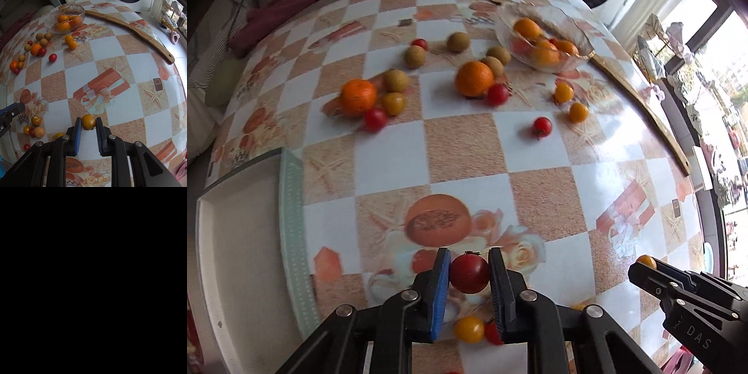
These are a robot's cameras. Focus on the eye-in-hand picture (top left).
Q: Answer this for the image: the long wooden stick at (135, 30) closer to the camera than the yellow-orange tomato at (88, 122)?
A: no
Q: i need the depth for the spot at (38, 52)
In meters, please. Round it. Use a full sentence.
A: From where the picture was taken, the spot at (38, 52) is about 0.19 m away.
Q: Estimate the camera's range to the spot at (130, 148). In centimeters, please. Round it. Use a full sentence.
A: The camera is separated from the spot at (130, 148) by 6 cm.
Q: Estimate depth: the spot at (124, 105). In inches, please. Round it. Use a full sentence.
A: The spot at (124, 105) appears at a camera distance of 6 in.
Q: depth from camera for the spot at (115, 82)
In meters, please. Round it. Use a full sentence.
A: The camera sees the spot at (115, 82) at a depth of 0.16 m.
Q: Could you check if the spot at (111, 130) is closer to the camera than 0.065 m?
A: no
